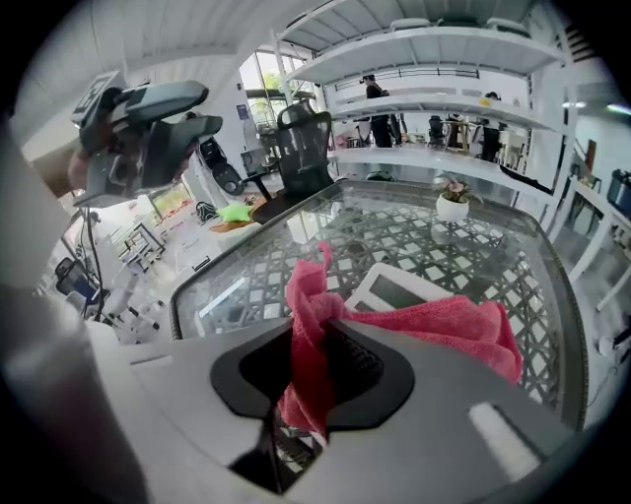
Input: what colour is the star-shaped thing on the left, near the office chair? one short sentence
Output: The star-shaped thing is green.
Input: What depth would a depth sensor at the camera report for the spot at pixel (333, 251)? Reply in plain English.
Output: 25.1cm from the camera.
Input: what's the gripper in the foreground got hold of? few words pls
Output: a crumpled cloth
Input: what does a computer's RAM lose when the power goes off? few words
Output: the data stored in it
Input: is the white calculator at (393, 292) further away than 26cm from cam
(Y/N)
Output: N
Input: Guess how far the spot at pixel (269, 256) is from the lens. Reply in plain English.
Output: The depth is 27.0cm.
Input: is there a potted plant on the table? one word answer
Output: Yes
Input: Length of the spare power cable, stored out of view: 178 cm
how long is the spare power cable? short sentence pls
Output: The spare power cable is 178 cm long.
Input: hey which is further back, the spot at pixel (248, 252) or the spot at pixel (224, 287)
Reply in plain English.
Output: The spot at pixel (248, 252).
